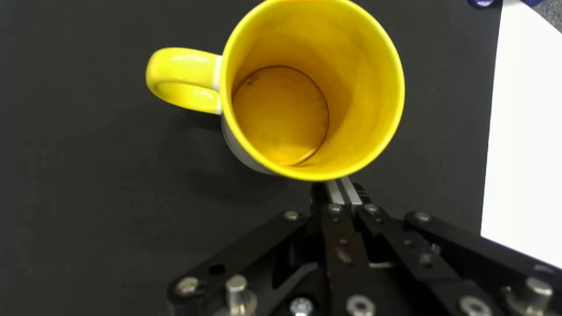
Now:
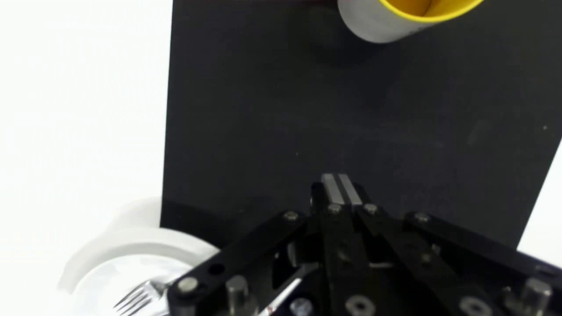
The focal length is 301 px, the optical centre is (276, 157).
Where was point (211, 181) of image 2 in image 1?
out of view
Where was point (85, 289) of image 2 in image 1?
out of view
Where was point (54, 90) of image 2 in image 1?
out of view
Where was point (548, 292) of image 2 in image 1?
on the gripper
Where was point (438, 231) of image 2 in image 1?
on the gripper
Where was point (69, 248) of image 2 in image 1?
out of view
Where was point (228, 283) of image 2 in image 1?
on the gripper
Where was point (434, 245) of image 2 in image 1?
on the gripper
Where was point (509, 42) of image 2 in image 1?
[407, 149]
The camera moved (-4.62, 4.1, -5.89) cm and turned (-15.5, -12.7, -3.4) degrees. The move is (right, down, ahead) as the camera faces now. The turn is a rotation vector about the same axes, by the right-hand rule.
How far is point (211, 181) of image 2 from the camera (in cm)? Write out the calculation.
Match in image 1: out of view, so can't triangulate
Depth: about 30.6 cm
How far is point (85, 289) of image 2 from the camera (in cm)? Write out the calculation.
Match in image 1: out of view, so can't triangulate
Depth: about 31.6 cm
